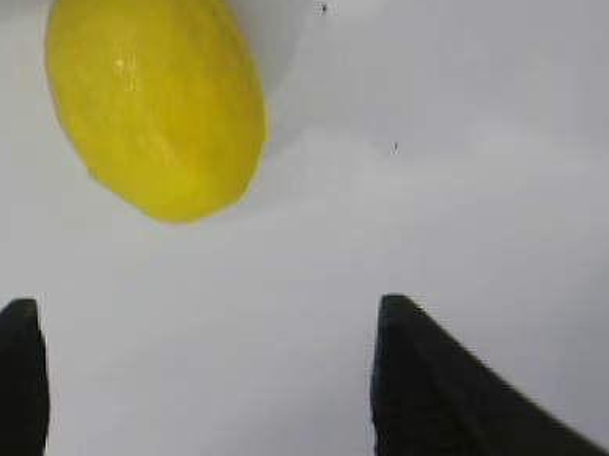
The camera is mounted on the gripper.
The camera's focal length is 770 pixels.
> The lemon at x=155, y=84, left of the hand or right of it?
Left.
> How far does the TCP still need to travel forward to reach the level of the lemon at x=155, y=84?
Around 0.066 meters to go.
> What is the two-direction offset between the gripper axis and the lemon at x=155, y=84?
Move the gripper 0.011 meters left and 0.024 meters up.
